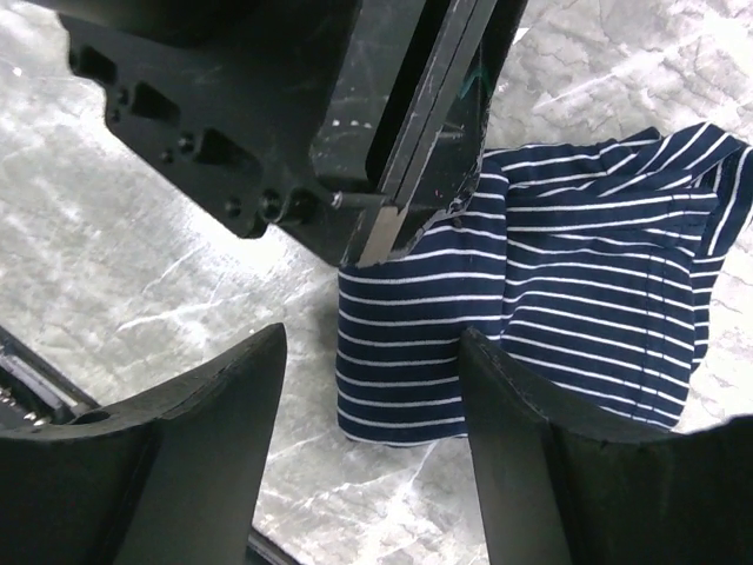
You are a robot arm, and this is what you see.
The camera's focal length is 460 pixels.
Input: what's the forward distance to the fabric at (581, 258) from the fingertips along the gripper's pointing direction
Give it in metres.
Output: 0.026 m
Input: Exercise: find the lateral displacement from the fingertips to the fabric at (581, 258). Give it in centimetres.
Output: Right by 7.2 cm
